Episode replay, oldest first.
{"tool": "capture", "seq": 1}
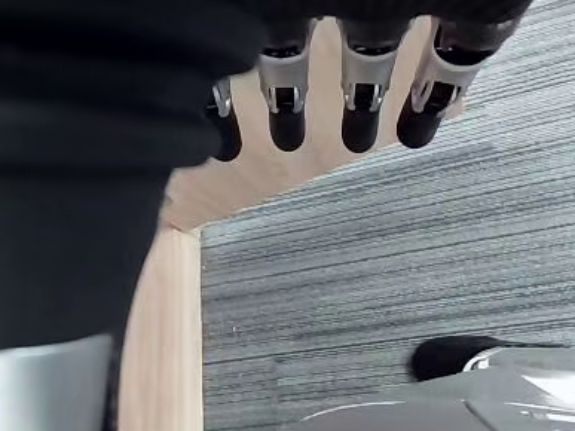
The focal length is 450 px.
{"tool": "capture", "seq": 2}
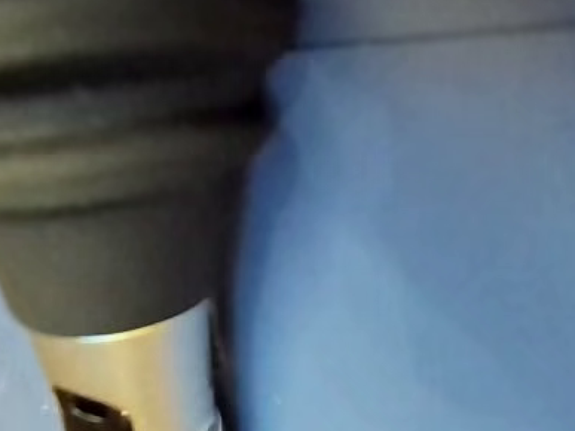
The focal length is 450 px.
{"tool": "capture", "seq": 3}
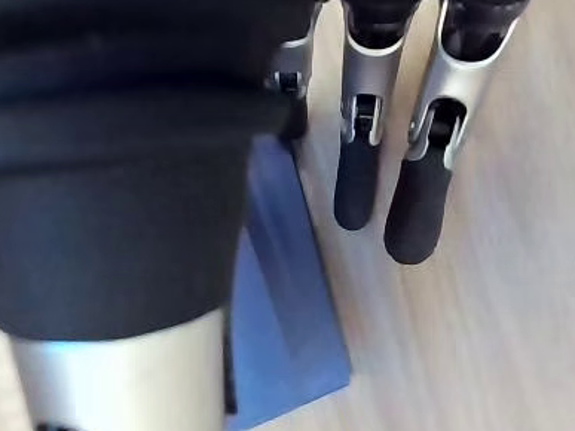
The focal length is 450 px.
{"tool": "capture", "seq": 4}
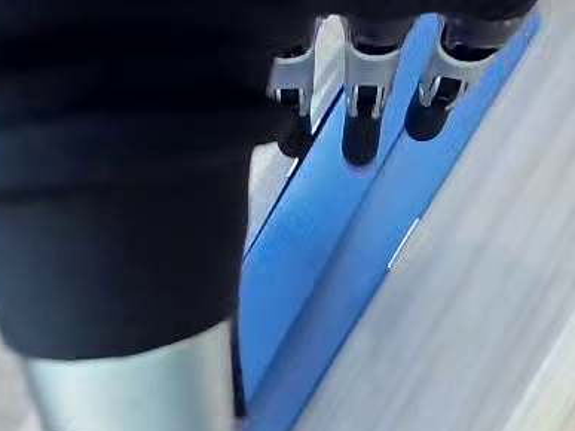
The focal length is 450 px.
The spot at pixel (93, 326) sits 7 centimeters from the camera.
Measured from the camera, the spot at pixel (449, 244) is 24 centimeters away.
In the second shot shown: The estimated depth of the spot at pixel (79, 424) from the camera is 12 centimeters.
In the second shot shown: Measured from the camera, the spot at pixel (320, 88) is 8 centimeters away.
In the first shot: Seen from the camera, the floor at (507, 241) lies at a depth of 58 centimeters.
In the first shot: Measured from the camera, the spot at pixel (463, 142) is 65 centimeters away.
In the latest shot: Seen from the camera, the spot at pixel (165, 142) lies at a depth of 6 centimeters.
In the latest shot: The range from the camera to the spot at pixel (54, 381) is 7 centimeters.
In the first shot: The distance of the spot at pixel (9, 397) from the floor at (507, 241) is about 62 centimeters.
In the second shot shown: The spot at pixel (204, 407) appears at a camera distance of 13 centimeters.
